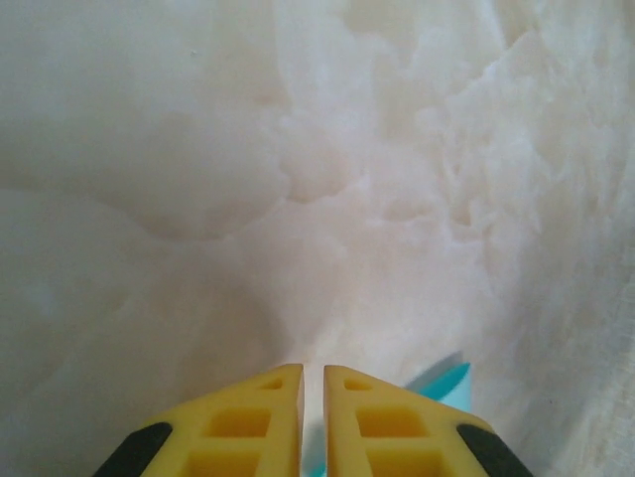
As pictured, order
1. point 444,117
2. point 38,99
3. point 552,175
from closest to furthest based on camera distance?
point 38,99, point 444,117, point 552,175

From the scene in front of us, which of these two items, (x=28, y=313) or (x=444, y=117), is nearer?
(x=28, y=313)

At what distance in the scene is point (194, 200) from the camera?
8.3 centimetres

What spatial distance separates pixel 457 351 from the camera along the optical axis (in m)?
0.157

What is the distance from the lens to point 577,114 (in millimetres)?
212

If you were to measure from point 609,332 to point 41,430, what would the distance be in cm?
35.7

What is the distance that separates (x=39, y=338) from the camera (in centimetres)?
6.8

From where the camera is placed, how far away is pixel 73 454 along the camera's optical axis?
2.87 inches

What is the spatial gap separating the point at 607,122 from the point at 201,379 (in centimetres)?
28.3

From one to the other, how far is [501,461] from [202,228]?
2.67 inches

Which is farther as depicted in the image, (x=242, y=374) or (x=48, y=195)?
(x=242, y=374)

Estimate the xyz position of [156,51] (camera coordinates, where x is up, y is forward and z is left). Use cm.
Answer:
(3.7, 7.5, 3.0)

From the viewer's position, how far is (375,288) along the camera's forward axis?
0.400 feet

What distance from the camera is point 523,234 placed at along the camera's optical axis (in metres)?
0.183

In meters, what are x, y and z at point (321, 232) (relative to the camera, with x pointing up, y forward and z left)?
(0.003, 0.106, -0.003)

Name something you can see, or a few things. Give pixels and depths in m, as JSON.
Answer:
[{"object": "paper", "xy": [444, 384], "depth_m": 0.148}]

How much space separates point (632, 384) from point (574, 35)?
12.77 inches

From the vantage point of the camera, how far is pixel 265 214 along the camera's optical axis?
0.094 metres
